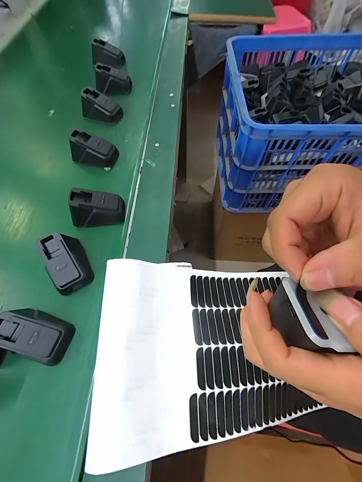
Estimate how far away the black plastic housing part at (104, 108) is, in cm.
39.6
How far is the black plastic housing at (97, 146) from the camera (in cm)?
34.2
